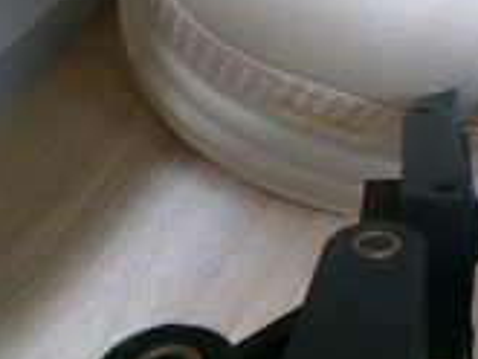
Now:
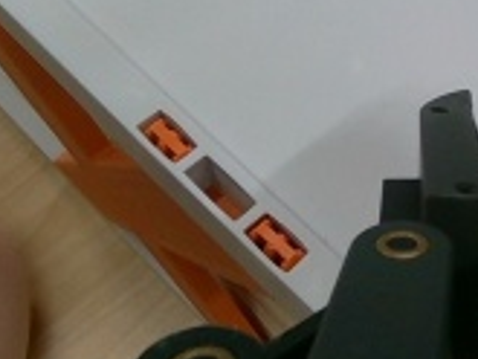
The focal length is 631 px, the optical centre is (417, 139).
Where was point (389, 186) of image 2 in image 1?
on the gripper
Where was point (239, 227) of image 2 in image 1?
moved
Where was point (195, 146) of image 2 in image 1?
moved
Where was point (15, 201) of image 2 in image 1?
out of view
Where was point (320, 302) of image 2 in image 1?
on the gripper
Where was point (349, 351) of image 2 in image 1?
on the gripper
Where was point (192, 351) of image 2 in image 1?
on the gripper
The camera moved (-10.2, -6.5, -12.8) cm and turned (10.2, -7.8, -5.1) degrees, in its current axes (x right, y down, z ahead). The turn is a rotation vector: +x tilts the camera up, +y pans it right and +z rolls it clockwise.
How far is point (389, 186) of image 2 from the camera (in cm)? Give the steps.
Same point in image 1: it moves with the camera, so can't triangulate
Depth ≈ 9.0 cm
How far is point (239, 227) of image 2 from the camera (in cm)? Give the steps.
Same point in image 1: it moved, so can't triangulate
Depth ≈ 10.0 cm
